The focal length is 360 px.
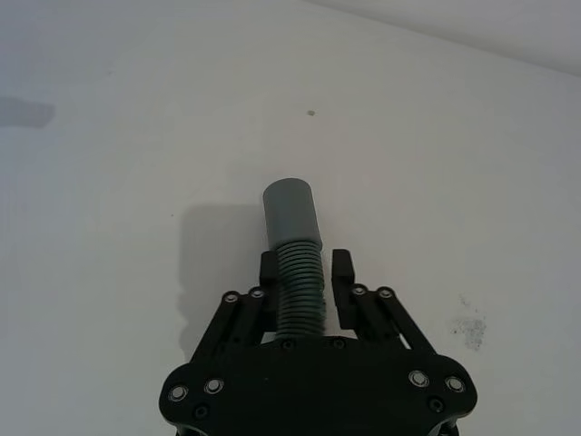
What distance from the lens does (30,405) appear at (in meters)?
0.149

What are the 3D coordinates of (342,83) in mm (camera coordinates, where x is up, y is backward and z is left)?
(109, -286, -41)

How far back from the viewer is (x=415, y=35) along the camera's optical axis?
1.080 ft

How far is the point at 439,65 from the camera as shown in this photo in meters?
0.306

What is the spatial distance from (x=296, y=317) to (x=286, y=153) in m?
0.118

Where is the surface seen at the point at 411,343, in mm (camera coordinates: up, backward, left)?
(-46, -130, -44)

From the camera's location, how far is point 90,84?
0.826 feet

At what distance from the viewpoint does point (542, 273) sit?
7.38 inches

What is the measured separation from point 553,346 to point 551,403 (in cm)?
2.6

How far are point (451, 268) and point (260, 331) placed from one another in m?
0.108

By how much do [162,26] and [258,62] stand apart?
0.089 m

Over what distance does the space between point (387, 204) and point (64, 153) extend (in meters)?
0.202

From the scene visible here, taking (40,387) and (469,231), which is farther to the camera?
(469,231)

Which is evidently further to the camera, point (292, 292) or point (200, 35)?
point (200, 35)

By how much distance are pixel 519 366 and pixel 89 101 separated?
295mm

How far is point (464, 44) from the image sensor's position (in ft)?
1.070

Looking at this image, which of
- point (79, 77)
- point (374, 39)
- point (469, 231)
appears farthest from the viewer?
point (374, 39)

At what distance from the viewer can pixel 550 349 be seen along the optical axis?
0.163 meters

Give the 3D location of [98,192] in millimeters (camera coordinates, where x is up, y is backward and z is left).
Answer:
(15, -209, 114)

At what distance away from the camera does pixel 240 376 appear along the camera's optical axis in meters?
0.104

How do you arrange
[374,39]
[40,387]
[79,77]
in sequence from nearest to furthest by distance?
1. [40,387]
2. [79,77]
3. [374,39]

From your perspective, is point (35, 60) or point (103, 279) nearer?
point (103, 279)

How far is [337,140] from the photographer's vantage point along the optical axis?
0.250 metres
